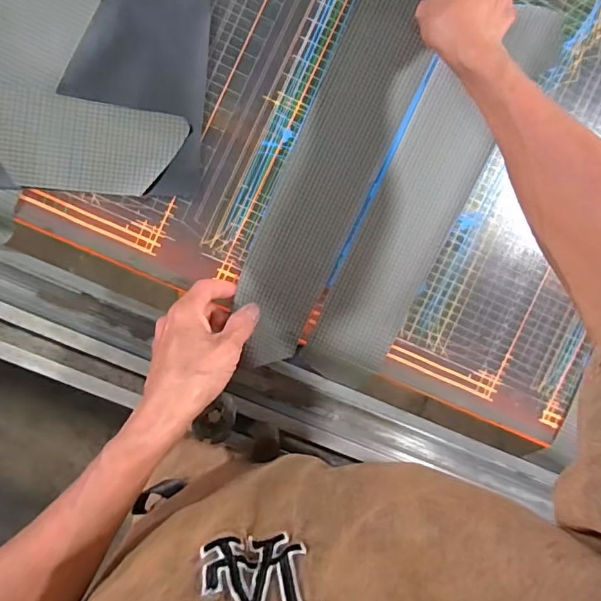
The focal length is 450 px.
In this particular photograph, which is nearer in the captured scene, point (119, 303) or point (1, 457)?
point (119, 303)

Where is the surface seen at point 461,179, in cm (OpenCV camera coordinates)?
(16.6, -12.8, 43.9)

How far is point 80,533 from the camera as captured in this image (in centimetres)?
32.2

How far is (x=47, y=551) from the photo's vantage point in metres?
0.32

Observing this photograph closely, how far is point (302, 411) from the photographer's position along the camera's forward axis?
18.85 inches

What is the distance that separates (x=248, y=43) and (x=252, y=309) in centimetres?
25.2

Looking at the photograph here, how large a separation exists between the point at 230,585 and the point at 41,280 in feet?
1.05

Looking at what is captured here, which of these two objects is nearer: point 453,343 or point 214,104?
point 214,104

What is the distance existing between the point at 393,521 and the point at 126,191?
346 millimetres

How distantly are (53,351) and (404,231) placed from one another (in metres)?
0.36

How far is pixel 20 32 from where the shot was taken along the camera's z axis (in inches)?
14.56

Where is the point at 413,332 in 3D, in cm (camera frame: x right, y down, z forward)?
(12.0, 2.8, 47.6)

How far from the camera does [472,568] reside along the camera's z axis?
249mm

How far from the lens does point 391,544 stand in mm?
272

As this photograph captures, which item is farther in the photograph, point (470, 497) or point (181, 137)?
point (181, 137)

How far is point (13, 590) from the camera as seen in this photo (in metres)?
0.31

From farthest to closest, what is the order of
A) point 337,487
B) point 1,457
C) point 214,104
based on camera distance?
point 1,457 → point 214,104 → point 337,487

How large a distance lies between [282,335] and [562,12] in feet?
1.43

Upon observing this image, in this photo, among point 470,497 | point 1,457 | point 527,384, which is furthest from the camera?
point 1,457

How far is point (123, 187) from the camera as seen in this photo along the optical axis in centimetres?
41.7

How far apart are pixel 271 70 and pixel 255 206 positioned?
0.13 metres

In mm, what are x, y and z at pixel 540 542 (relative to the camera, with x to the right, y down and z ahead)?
(115, 111, 231)

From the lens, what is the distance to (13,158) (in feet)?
1.26
